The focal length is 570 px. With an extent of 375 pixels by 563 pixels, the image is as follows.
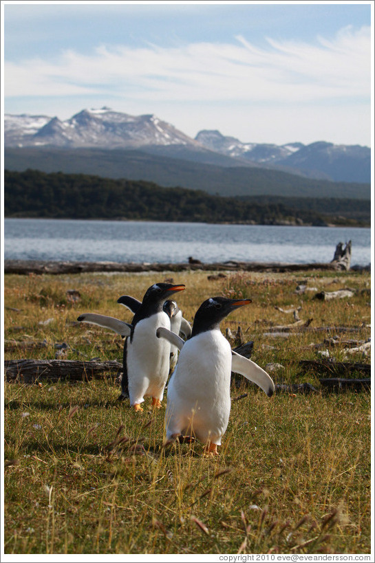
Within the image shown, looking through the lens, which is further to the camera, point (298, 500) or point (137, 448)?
point (137, 448)

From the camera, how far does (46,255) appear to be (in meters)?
51.9

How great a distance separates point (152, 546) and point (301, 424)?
10.7 ft

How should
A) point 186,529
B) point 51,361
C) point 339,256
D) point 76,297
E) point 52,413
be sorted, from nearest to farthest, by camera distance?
point 186,529 → point 52,413 → point 51,361 → point 76,297 → point 339,256

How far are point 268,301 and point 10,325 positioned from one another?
8039 millimetres

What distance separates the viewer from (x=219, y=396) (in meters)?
6.07

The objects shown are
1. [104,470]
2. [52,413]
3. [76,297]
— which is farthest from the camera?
[76,297]

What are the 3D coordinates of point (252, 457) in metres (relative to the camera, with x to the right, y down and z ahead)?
(0.67, 1.82, 5.87)

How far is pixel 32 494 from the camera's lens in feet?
15.8

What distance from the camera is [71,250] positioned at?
59656 millimetres

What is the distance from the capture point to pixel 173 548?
4.21 m

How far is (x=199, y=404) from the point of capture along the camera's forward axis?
19.8 feet

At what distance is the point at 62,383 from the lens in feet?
28.6

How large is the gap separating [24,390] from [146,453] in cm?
319

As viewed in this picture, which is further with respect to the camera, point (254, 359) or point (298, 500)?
point (254, 359)

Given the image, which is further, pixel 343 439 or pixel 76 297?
pixel 76 297

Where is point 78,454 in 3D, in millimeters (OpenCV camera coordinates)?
(-1064, 1687, 5539)

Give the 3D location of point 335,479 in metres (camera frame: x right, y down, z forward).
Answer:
(1.41, 1.89, 5.43)

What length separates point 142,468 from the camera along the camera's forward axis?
5.34m

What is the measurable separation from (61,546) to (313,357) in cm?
691

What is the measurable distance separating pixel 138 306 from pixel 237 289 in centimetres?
1118

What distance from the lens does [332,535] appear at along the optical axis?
4340 mm

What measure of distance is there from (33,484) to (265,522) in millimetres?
2028
